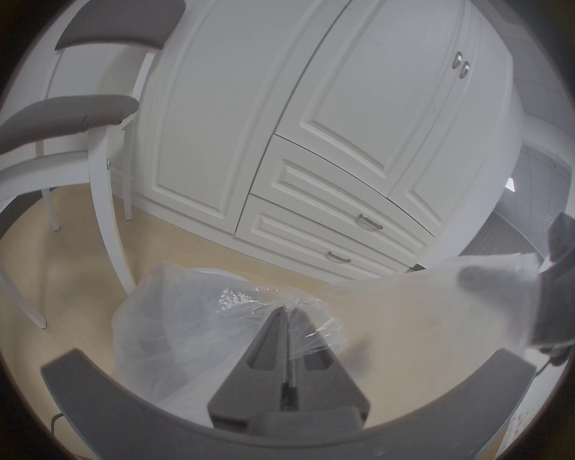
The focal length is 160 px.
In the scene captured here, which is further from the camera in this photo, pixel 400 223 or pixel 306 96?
pixel 400 223

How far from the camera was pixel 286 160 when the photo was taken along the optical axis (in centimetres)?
39.8

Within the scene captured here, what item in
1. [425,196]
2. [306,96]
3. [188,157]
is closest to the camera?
[306,96]

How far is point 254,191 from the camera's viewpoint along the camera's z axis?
1.481 feet

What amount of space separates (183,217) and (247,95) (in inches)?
18.19

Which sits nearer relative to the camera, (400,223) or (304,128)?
(304,128)

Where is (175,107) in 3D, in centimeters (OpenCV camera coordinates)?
(-31.6, -35.1, 30.4)

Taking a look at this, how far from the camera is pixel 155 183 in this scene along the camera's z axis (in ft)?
1.430

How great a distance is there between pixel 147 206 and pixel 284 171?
0.562 meters

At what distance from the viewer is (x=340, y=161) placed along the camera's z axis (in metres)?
0.398

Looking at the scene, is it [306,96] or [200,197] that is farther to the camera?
[200,197]

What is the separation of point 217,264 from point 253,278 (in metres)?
0.139

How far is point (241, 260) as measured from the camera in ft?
1.905

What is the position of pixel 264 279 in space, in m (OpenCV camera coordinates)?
(-0.086, 0.181, 0.560)

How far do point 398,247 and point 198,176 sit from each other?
30.78 inches

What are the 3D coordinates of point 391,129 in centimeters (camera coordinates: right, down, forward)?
(29.3, -28.5, 33.5)

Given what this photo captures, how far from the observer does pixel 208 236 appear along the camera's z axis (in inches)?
22.30

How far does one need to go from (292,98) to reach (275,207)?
311 millimetres

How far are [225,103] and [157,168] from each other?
31.8 centimetres

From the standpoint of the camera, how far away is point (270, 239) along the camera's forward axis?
1.822 ft

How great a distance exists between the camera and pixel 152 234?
18.07 inches

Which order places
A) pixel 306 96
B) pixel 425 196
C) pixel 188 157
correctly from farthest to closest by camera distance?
pixel 425 196 → pixel 188 157 → pixel 306 96

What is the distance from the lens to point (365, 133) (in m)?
0.350
